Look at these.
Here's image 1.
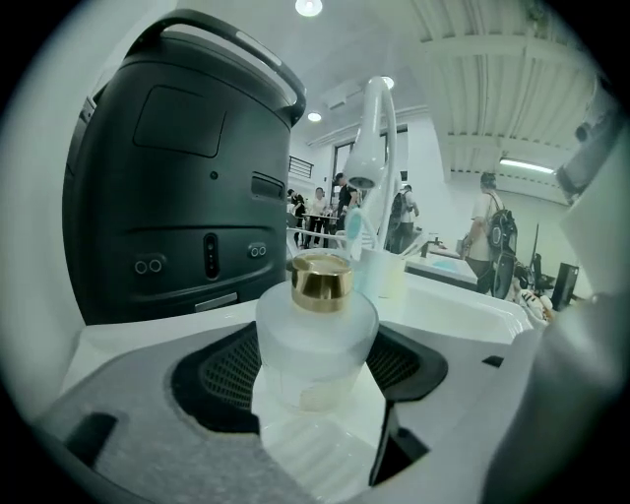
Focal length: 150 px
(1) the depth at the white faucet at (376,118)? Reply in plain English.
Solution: 0.091 m, roughly.
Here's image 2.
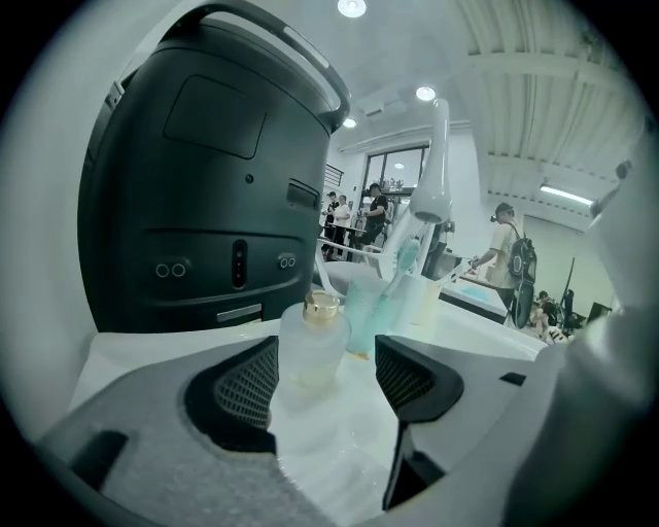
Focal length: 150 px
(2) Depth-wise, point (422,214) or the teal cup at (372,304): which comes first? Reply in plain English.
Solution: Looks like point (422,214).
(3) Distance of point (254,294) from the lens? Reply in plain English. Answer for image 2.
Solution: I'd say 0.298 m.
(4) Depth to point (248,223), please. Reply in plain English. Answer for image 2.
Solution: It's roughly 0.256 m from the lens.
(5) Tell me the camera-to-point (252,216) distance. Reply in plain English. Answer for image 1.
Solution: Roughly 0.321 m.
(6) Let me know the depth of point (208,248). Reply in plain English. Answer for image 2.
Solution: About 0.211 m.
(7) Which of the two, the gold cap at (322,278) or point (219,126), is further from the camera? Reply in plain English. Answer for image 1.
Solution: My answer is point (219,126).
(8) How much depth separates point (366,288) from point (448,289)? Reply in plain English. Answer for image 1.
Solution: Point (448,289) sits 0.065 m further back.
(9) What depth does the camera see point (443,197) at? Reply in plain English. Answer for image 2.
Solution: That's 0.082 m.
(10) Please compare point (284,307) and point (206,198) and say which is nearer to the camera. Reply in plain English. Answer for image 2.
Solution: Pretty sure it's point (206,198).
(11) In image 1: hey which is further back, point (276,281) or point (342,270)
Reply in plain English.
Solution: Point (276,281) is deeper.
